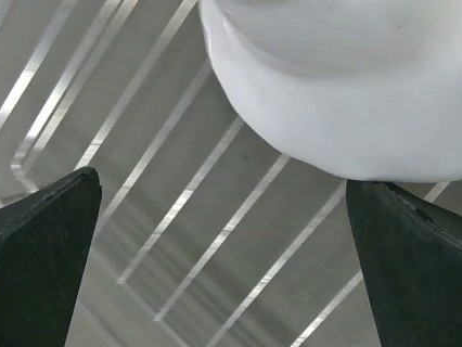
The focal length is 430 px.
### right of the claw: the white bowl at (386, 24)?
yep

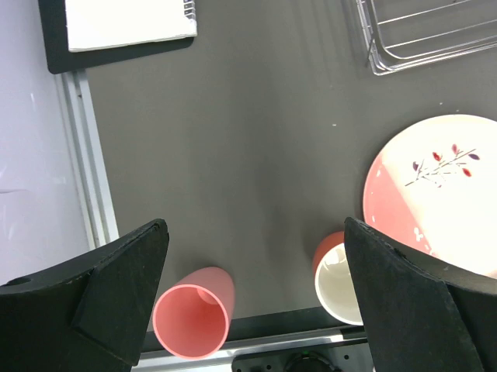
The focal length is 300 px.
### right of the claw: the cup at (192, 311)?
nope

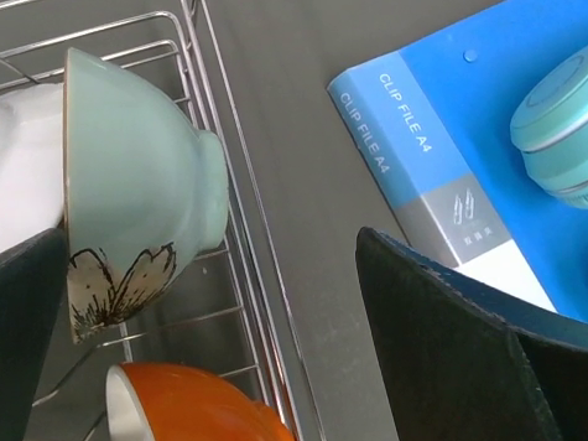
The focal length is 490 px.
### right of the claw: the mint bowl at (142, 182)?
nope

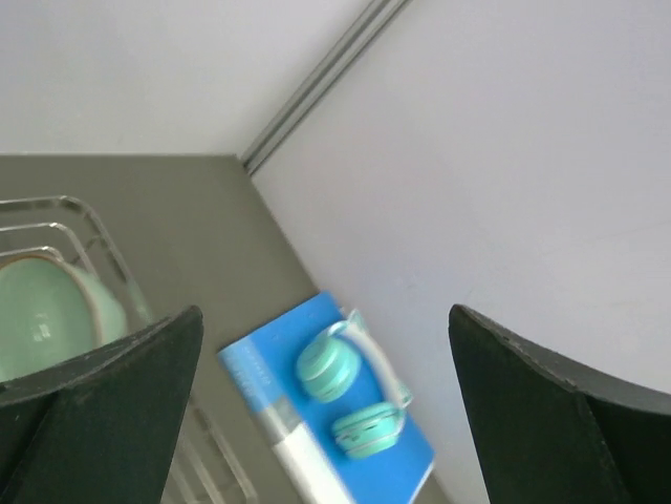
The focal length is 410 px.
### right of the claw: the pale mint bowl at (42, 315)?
nope

